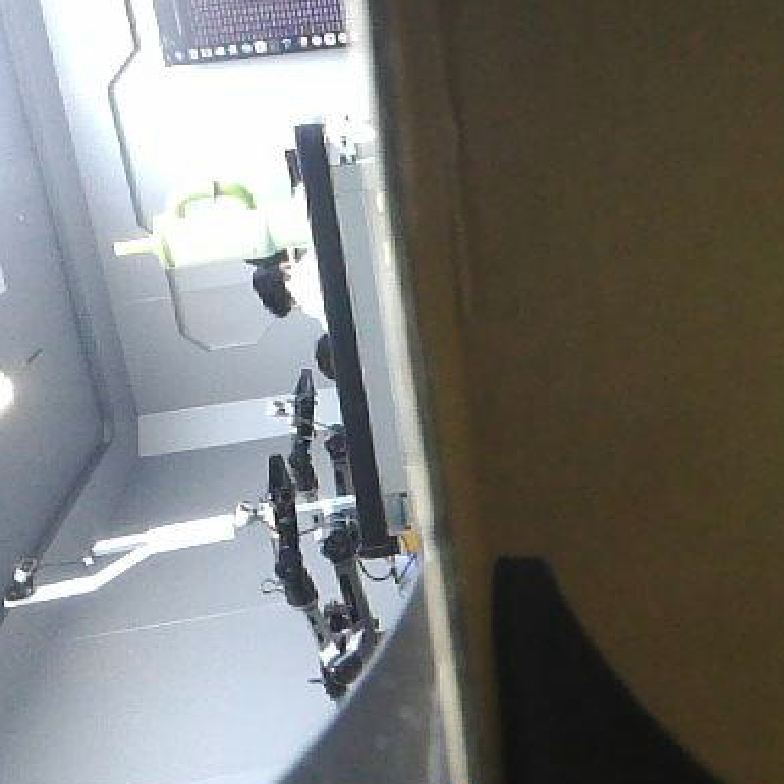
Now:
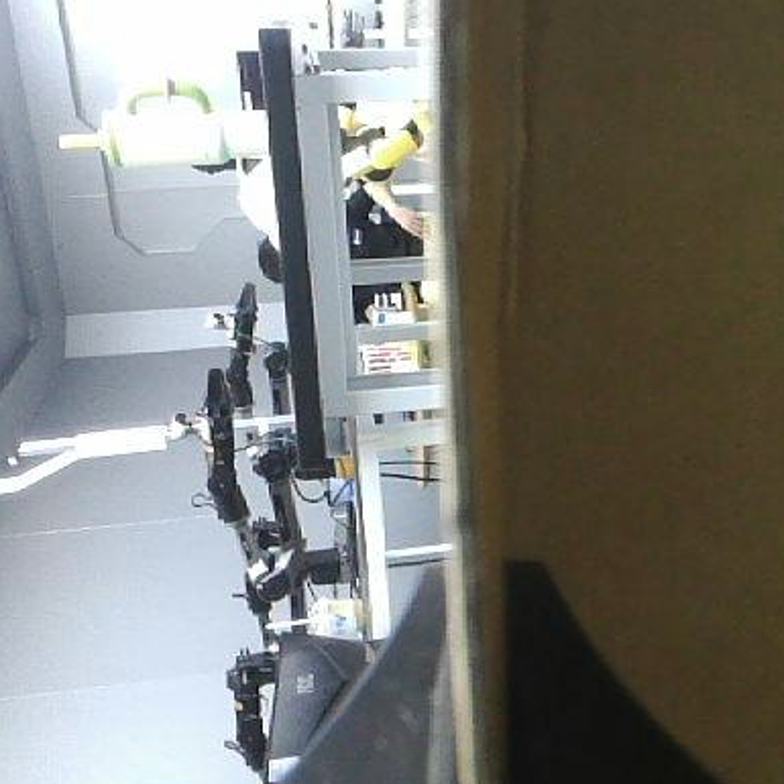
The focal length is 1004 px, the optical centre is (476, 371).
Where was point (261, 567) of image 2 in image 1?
[333, 649]
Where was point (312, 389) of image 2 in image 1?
[369, 467]
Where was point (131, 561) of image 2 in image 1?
[209, 654]
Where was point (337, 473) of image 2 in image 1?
[401, 549]
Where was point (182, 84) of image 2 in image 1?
[226, 184]
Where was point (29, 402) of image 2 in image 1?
[106, 503]
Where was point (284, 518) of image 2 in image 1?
[352, 598]
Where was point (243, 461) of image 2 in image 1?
[309, 544]
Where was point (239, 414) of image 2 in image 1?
[303, 498]
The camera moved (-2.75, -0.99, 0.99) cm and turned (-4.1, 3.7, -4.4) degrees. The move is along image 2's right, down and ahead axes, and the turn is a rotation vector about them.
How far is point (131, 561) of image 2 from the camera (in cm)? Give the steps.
Same point in image 1: (209, 654)
Lens distortion: small
With the camera's turn undone = (209, 654) rotated by (4.1, -3.7, 4.4) degrees = (125, 559)
Parallax in x = 125 − 131 = -6 px, too small to triangulate
Estimated depth ≈ 421.1 cm
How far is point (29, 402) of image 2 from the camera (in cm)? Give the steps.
Same point in image 1: (106, 503)
Lens distortion: small
With the camera's turn undone = (106, 503) rotated by (4.1, -3.7, 4.4) degrees = (26, 401)
Parallax in x = 26 − 29 = -3 px, too small to triangulate
Estimated depth ≈ 533.5 cm
